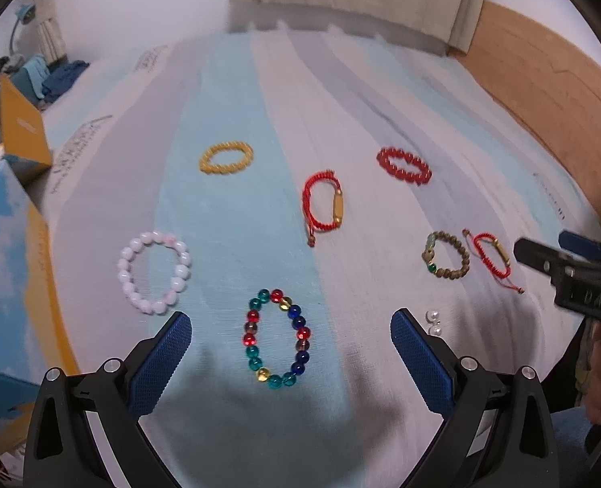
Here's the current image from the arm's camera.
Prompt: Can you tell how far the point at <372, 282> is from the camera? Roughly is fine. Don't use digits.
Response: two hundred twelve millimetres

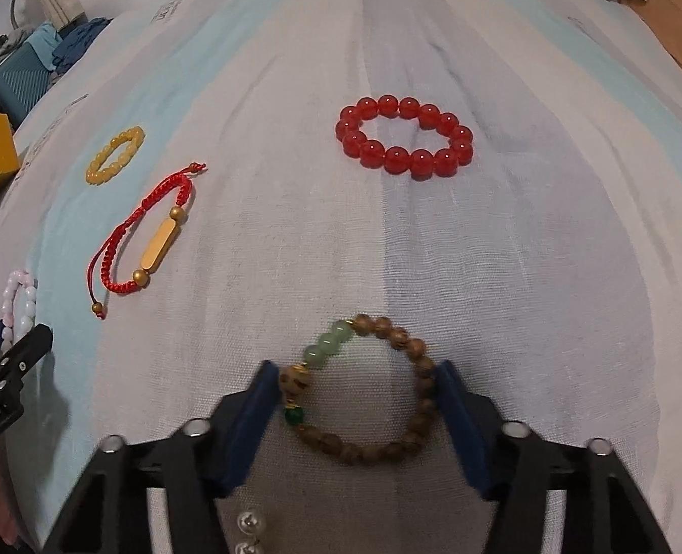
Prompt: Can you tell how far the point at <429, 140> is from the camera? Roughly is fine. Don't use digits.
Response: one hundred sixty-six millimetres

